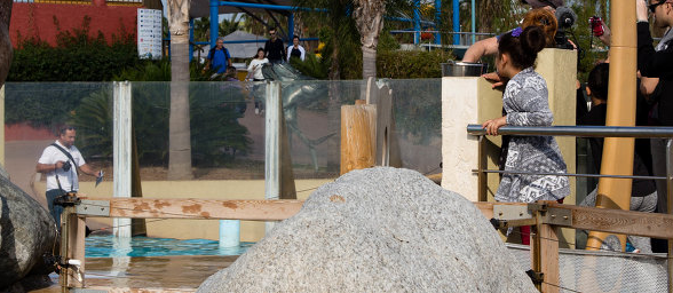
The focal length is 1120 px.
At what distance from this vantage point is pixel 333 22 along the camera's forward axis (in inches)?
803

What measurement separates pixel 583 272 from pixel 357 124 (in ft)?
4.03

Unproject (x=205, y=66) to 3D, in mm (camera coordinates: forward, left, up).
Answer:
(18769, 2216, 1344)

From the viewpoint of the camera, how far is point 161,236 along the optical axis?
1230 cm

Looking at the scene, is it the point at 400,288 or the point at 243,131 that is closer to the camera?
the point at 400,288

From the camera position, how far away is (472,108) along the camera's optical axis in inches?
267

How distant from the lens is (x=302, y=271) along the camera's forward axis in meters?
2.83

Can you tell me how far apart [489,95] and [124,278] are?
10.1ft

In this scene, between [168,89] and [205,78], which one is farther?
[205,78]

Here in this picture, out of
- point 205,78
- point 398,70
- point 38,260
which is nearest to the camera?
point 38,260

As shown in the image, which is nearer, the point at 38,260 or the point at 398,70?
the point at 38,260

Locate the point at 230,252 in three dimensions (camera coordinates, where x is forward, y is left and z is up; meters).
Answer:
(11.02, 1.05, -1.05)

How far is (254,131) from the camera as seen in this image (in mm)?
12585

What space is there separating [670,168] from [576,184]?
237 cm

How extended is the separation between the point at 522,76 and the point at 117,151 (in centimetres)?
698

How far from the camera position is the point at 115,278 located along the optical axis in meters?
8.13

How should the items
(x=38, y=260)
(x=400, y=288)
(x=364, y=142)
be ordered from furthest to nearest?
(x=38, y=260) > (x=364, y=142) > (x=400, y=288)

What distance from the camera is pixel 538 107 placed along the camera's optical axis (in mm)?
6062

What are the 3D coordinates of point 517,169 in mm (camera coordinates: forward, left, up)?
(5939, -952, -124)

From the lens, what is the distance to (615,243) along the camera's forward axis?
5.72 m

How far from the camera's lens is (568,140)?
7301 millimetres

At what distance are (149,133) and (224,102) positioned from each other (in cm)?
94

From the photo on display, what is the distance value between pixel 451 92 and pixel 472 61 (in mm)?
393
